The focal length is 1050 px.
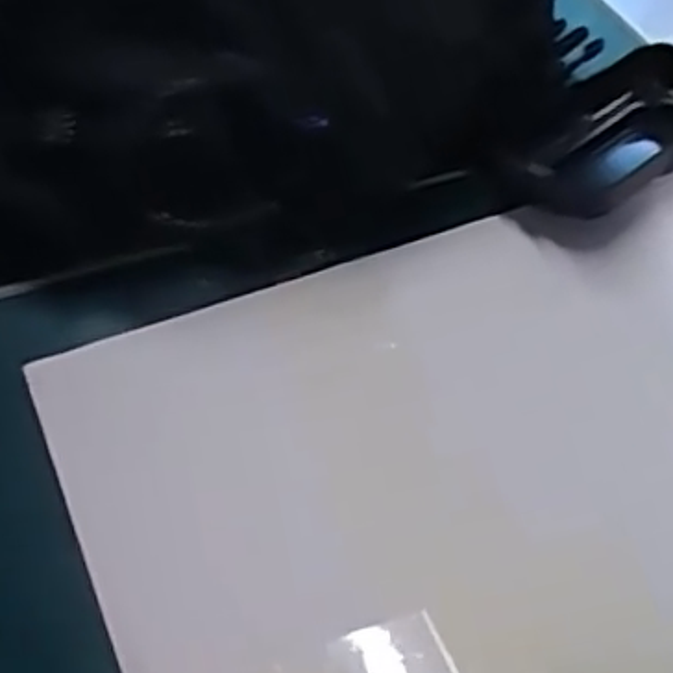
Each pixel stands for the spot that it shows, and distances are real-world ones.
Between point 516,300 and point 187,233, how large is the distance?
0.412ft

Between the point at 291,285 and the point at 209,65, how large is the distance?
9.2 centimetres

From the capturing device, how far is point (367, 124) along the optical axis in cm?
41.1

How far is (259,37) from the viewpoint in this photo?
1.327 ft

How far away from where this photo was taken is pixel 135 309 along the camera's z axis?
38.0 centimetres

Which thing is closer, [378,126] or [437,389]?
[437,389]

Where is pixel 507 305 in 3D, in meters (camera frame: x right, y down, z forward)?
(0.063, -0.011, 0.389)

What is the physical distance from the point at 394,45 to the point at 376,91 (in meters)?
0.02

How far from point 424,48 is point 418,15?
0.01 m

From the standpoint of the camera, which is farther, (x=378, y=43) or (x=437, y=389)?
(x=378, y=43)

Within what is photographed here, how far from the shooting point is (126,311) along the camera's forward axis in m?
0.38

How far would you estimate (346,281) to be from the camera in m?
0.39

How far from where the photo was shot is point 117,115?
15.32 inches

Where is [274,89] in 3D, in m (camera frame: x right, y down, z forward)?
(-0.024, -0.096, 0.401)

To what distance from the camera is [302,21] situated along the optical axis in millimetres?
406

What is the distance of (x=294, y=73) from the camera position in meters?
0.40

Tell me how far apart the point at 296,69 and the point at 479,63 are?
0.08 metres

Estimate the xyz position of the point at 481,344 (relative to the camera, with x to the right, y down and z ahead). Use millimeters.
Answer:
(52, 3, 380)

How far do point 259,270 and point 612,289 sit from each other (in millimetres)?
130

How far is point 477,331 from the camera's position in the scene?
15.07 inches
